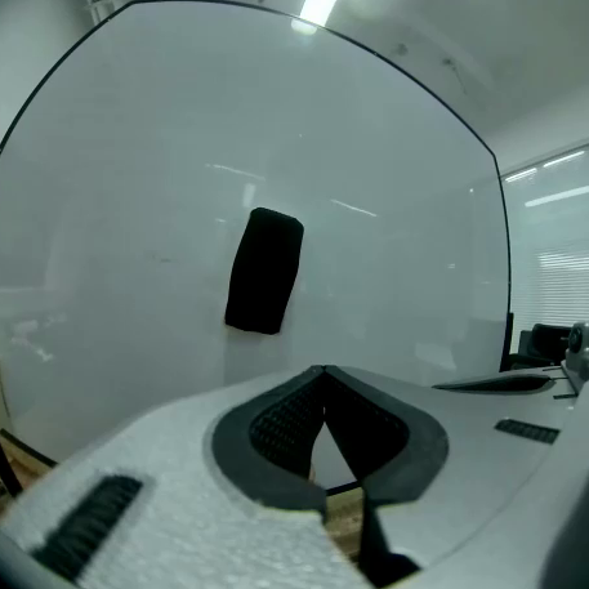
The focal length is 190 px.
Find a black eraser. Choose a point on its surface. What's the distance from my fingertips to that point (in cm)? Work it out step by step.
Where the fingertips would meet: pixel (335, 361), depth ≈ 11.0 cm
Black eraser: pixel (264, 267), depth ≈ 17.5 cm
Ahead = object depth - fingertip depth = 17.5 - 11.0 = 6.5 cm
Right of the fingertips ≈ -6.0 cm
Down from the fingertips ≈ -5.8 cm
Distance = √(ahead² + right² + down²) = √(6.5² + (-6.0)² + (-5.8)²) = 10.6 cm
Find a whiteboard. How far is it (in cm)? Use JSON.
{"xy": [187, 116], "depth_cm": 15.5}
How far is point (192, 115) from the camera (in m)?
0.157
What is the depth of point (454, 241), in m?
0.319
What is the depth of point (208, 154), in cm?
16.6
